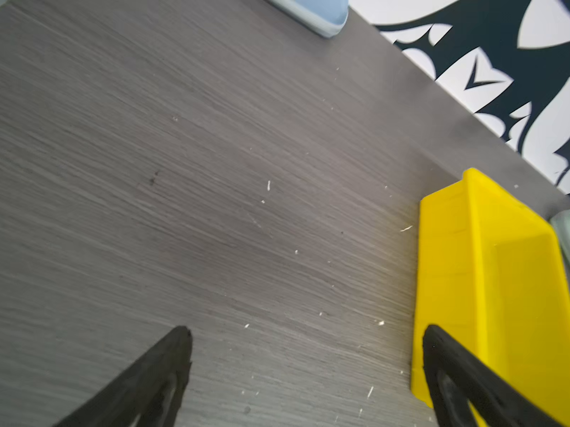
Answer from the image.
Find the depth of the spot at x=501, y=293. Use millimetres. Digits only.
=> 312
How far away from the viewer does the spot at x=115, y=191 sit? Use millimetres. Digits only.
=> 184
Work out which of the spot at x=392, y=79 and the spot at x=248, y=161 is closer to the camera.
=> spot at x=248, y=161
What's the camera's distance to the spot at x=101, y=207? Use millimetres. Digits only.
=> 178
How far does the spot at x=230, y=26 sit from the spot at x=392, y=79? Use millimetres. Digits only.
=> 272
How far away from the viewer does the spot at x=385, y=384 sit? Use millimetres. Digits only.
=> 223
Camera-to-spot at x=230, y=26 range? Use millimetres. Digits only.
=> 277
